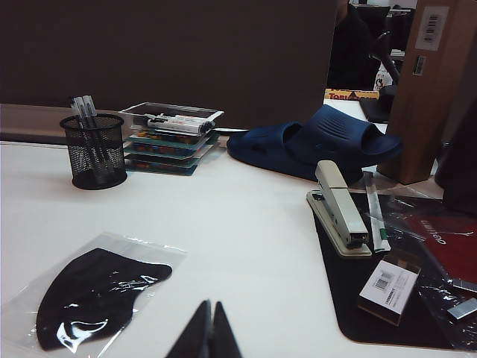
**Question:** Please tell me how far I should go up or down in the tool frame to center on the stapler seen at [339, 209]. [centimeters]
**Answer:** Move 17 centimeters down.

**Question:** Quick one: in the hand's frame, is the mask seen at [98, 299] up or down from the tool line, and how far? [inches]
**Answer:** The gripper should go 7 inches down.

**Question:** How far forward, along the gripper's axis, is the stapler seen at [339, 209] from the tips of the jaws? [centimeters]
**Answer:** About 27 centimeters along the axis.

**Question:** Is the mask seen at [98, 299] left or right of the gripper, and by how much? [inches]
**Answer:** My estimate is 5 inches to the left.

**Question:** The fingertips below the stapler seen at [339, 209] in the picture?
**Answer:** Yes.

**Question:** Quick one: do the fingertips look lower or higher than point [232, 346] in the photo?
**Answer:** In the photo, the fingertips appear higher than point [232, 346].

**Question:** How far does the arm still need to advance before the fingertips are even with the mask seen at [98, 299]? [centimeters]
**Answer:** Approx. 15 centimeters.

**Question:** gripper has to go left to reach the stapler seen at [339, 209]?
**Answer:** No

